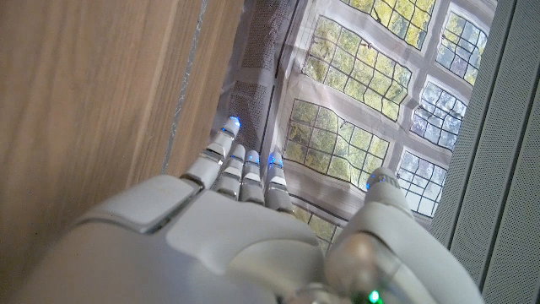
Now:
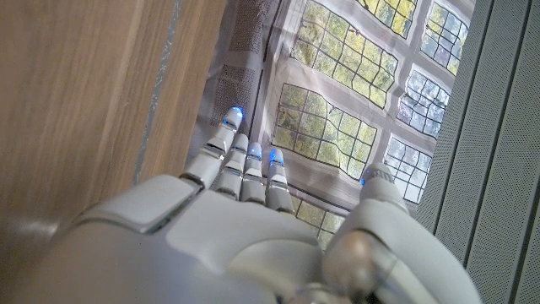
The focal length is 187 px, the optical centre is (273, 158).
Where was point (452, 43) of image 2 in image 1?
[470, 52]
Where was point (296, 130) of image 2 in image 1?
[307, 145]
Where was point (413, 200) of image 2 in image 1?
[427, 214]
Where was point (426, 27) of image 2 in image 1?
[442, 37]
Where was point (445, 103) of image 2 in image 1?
[461, 114]
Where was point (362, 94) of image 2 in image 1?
[374, 107]
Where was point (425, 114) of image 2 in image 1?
[440, 126]
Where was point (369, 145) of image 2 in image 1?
[381, 159]
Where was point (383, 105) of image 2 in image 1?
[396, 118]
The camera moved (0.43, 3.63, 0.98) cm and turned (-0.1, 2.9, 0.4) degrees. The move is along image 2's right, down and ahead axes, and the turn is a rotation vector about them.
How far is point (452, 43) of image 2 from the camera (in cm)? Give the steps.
Match in image 1: (470, 52)
Lens distortion: small, but non-square pixels can throw off triangulation
Depth by eye ≈ 65.7 cm
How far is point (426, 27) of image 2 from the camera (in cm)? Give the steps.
Match in image 1: (442, 37)
Lens distortion: small, but non-square pixels can throw off triangulation
Depth by eye ≈ 62.5 cm
